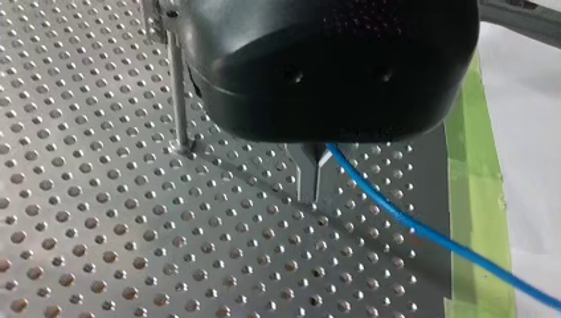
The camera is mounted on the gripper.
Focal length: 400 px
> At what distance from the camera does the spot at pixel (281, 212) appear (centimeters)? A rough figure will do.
31cm
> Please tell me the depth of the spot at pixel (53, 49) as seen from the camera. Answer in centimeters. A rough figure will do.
35cm
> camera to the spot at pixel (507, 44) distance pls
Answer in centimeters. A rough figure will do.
46cm
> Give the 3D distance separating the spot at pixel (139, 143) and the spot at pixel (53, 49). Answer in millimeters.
123mm
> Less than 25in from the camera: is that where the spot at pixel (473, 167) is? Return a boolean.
true
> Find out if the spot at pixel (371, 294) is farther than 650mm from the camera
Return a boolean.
false
